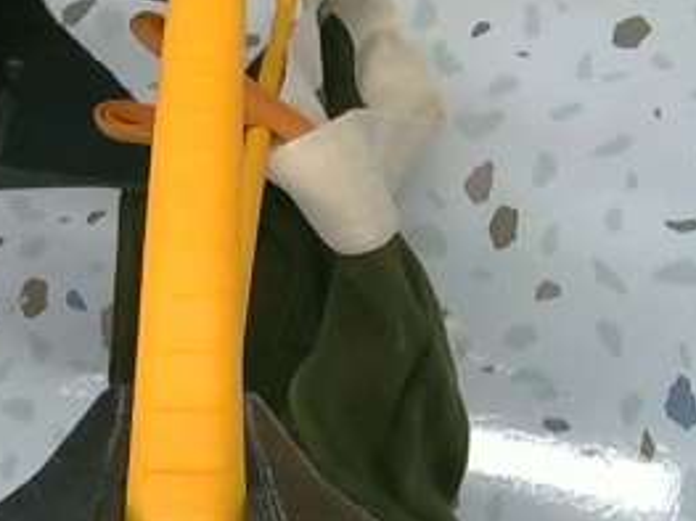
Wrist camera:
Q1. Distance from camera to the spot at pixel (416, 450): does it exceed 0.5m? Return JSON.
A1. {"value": false}

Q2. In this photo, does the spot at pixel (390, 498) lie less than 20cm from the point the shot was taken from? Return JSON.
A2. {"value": false}

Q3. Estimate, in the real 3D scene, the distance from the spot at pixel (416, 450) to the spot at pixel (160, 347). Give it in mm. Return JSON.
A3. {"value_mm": 279}

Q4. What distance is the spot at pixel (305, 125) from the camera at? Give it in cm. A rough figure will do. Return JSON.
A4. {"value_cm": 28}

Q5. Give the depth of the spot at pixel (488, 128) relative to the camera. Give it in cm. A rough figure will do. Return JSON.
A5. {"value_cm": 49}

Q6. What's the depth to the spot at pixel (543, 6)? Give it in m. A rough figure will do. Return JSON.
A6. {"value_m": 0.51}

